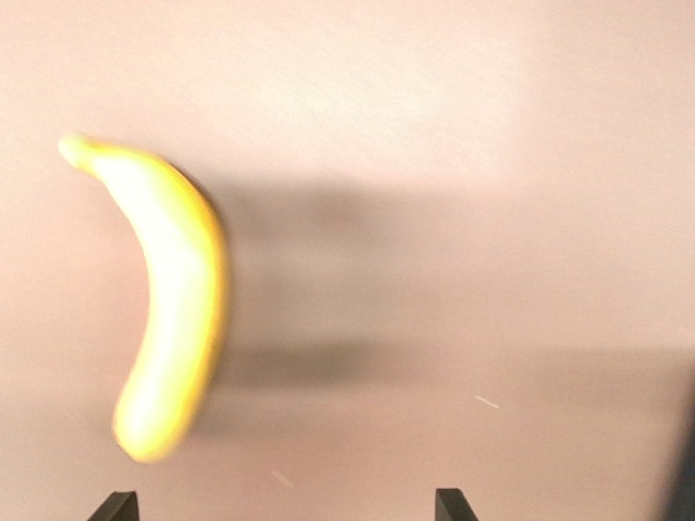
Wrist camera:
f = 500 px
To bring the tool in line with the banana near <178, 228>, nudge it left.
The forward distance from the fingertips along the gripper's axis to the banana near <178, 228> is eleven centimetres.
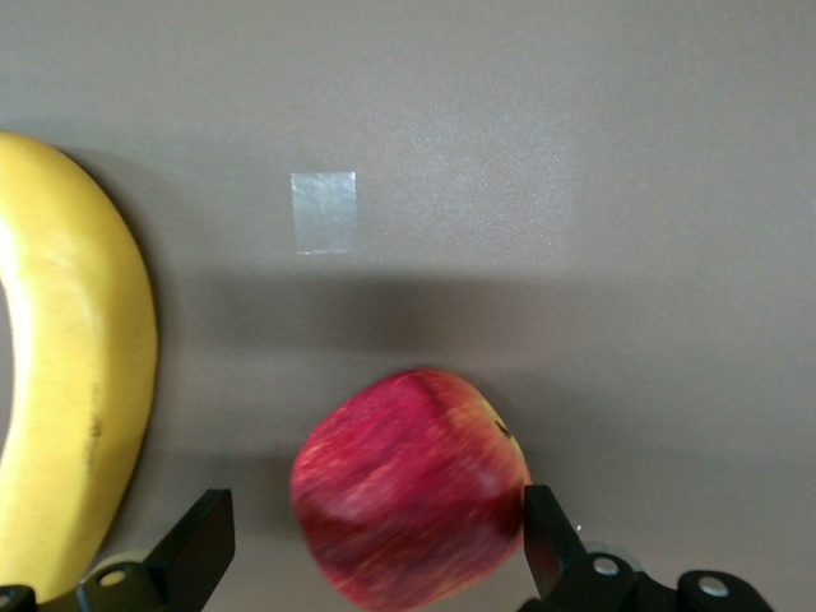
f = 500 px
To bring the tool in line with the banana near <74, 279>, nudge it left.
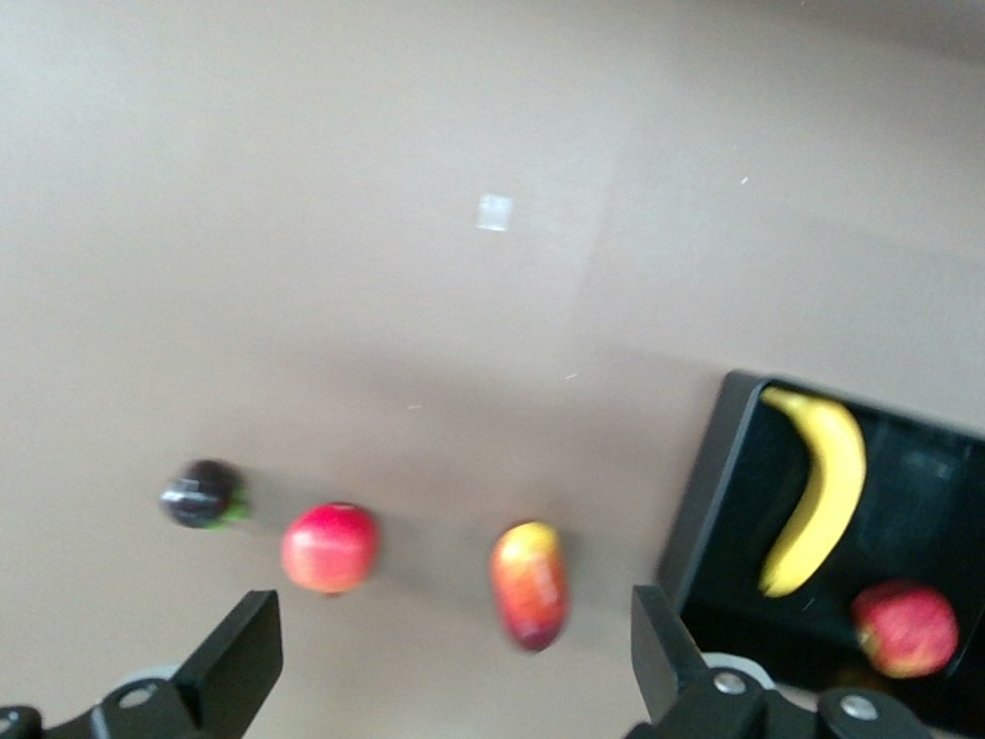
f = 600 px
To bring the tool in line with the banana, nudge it right.
